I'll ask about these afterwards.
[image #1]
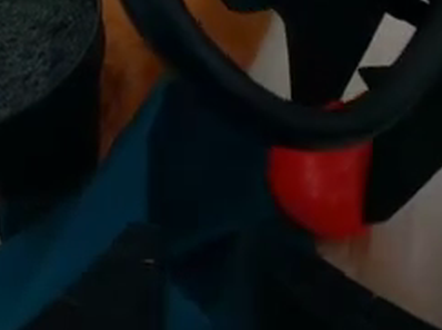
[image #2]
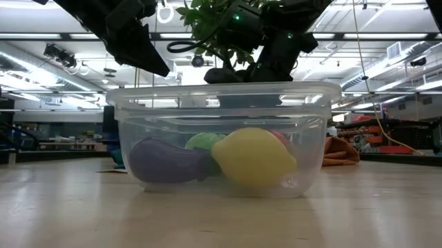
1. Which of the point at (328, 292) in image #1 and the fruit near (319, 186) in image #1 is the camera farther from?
The fruit near (319, 186) in image #1
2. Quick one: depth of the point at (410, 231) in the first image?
About 28.9 centimetres
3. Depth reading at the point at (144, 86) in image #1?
About 30.5 centimetres
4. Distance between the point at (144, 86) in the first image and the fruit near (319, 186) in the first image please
About 10.9 centimetres
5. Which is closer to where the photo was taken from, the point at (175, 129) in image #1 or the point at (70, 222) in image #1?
The point at (70, 222) in image #1
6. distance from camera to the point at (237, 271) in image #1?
About 25.8 centimetres
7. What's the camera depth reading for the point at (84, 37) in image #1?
About 24.3 centimetres
